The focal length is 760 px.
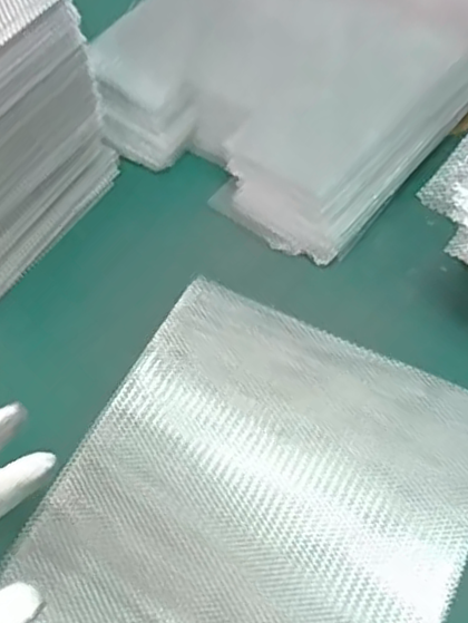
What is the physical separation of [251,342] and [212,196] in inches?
5.39

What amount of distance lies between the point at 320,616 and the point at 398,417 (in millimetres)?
149

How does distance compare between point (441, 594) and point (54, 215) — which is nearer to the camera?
point (441, 594)

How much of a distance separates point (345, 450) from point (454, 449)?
0.07 metres

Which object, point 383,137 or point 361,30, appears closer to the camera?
point 383,137

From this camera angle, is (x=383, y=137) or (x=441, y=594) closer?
(x=441, y=594)

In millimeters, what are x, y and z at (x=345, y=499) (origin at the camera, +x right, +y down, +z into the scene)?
(73, 122, 487)

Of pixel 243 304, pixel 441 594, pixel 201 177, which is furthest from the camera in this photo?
pixel 201 177

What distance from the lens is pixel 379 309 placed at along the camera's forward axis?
1.917 feet

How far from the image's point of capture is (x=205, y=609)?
44.3cm

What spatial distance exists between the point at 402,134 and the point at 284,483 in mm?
286

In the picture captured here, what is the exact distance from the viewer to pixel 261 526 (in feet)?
1.56

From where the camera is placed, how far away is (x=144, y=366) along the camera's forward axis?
516 mm

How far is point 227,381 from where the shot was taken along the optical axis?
0.52m

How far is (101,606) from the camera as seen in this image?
0.43 metres

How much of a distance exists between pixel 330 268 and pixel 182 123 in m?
0.17

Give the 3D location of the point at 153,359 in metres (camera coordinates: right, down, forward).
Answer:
(-0.056, 0.033, 0.519)

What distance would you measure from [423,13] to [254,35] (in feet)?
0.48

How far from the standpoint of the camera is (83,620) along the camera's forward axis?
16.84 inches

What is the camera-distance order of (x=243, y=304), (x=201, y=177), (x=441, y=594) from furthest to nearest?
1. (x=201, y=177)
2. (x=243, y=304)
3. (x=441, y=594)

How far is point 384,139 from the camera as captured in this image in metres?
0.60

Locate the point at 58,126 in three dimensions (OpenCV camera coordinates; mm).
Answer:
(-126, -132, 556)

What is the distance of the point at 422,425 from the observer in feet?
1.71
